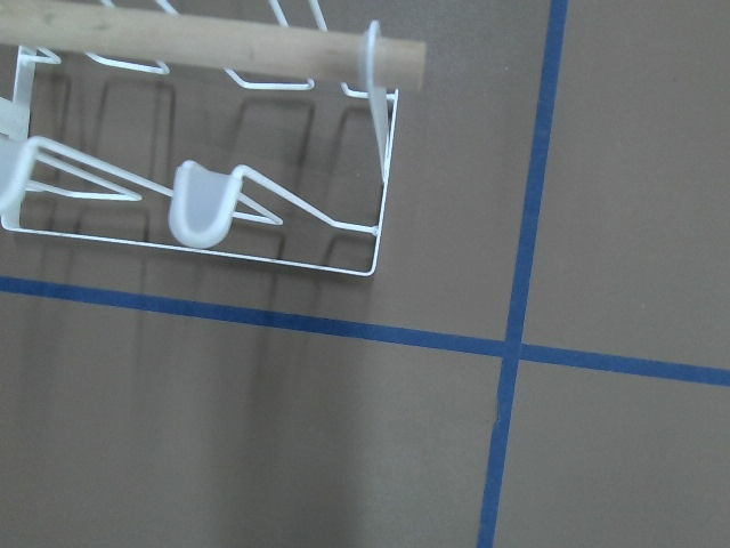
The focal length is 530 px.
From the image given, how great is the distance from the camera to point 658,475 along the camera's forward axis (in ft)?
1.029

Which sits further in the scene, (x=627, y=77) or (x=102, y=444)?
(x=102, y=444)

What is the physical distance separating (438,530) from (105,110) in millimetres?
327

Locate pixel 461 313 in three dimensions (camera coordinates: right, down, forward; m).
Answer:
(0.057, 0.025, 0.317)

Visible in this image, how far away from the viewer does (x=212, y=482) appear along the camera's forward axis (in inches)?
12.91

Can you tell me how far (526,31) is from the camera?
1.020 feet

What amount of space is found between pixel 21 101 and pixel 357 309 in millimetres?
240

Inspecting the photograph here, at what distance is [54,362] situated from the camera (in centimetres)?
33.1

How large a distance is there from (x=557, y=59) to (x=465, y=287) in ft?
0.472

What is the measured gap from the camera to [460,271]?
0.316 meters

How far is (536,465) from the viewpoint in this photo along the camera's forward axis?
1.041 feet

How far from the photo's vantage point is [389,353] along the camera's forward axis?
0.320m

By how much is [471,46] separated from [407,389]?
20.9 centimetres

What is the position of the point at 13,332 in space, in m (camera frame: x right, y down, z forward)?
(-0.223, 0.038, 0.332)

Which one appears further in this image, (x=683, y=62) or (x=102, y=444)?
(x=102, y=444)

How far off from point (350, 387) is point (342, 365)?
0.014 meters

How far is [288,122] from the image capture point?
0.318 metres

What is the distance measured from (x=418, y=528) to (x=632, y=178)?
0.806 feet

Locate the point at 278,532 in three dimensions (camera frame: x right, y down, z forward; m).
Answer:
(-0.054, 0.161, 0.326)

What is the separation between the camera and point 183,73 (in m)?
0.318
